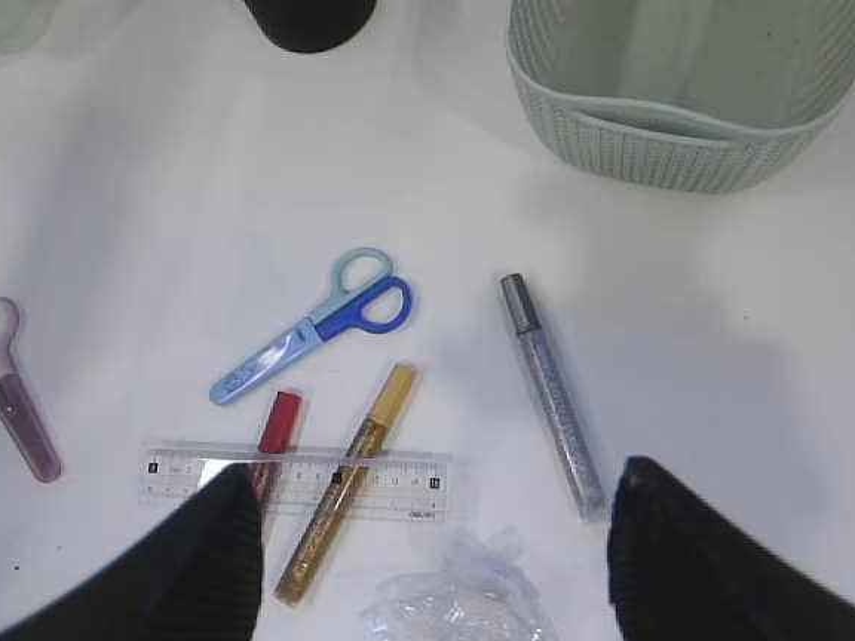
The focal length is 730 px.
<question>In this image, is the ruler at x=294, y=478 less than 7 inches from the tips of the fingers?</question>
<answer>No.</answer>
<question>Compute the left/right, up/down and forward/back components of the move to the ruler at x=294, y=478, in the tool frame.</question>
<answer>2.6 inches left / 6.0 inches down / 8.3 inches forward.</answer>
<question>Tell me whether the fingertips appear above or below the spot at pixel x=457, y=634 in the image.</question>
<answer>Above.</answer>
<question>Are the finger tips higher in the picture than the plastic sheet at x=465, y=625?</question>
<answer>Yes.</answer>
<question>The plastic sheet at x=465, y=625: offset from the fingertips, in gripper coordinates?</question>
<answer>0.7 inches right / 7.9 inches down / 6.3 inches forward.</answer>
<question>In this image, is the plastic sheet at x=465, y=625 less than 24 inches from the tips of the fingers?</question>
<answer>Yes.</answer>
